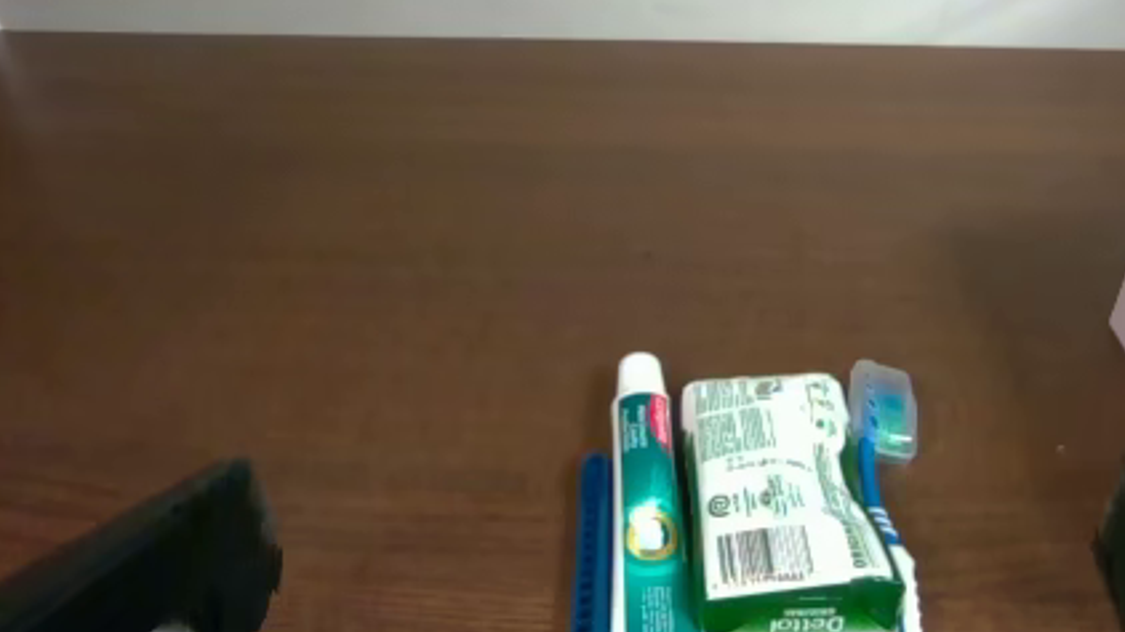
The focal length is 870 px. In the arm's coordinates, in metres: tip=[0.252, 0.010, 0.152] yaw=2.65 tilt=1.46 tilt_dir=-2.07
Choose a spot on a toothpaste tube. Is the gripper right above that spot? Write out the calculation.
Toothpaste tube: at (649, 510)
Going straight down, the gripper lands: below the image
Error right in the image: about -0.013 m
Error up in the image: about 0.111 m
Image right, in the arm's axes = (cos(yaw), sin(yaw)) = (cos(2.65), sin(2.65)) = (-0.882, 0.472)
Image up, in the arm's axes = (-sin(yaw), cos(yaw)) = (-0.472, -0.882)
Move = error right * image right + error up * image up = -0.013 * (-0.882, 0.472) + 0.111 * (-0.472, -0.882) = (-0.041, -0.104) m
Goal = tip + move = (0.252, 0.010) + (-0.041, -0.104) = (0.211, -0.094) m
Distance to move = sqrt((-0.041)^2 + (-0.104)^2) = 0.112 m
Lined up (within 0.02 m)? 0.112 >= 0.02, so no
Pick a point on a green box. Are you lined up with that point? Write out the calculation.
Green box: at (771, 510)
Going straight down, the gripper lands: below the image
Error right in the image: about 0.024 m
Error up in the image: about 0.100 m
Image right, in the arm's axes = (cos(yaw), sin(yaw)) = (cos(2.65), sin(2.65)) = (-0.882, 0.472)
Image up, in the arm's axes = (-sin(yaw), cos(yaw)) = (-0.472, -0.882)
Move = error right * image right + error up * image up = 0.024 * (-0.882, 0.472) + 0.100 * (-0.472, -0.882) = (-0.068, -0.077) m
Goal = tip + move = (0.252, 0.010) + (-0.068, -0.077) = (0.184, -0.067) m
Distance to move = sqrt((-0.068)^2 + (-0.077)^2) = 0.103 m
Lined up (within 0.02 m)? 0.103 >= 0.02, so no
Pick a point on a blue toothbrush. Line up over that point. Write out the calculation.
Blue toothbrush: at (883, 417)
Going straight down, the gripper lands: below the image
Error right in the image: about 0.069 m
Error up in the image: about 0.156 m
Image right, in the arm's axes = (cos(yaw), sin(yaw)) = (cos(2.65), sin(2.65)) = (-0.882, 0.472)
Image up, in the arm's axes = (-sin(yaw), cos(yaw)) = (-0.472, -0.882)
Move = error right * image right + error up * image up = 0.069 * (-0.882, 0.472) + 0.156 * (-0.472, -0.882) = (-0.134, -0.105) m
Goal = tip + move = (0.252, 0.010) + (-0.134, -0.105) = (0.118, -0.095) m
Distance to move = sqrt((-0.134)^2 + (-0.105)^2) = 0.170 m
Lined up already (within 0.02 m)? 0.170 >= 0.02, so no
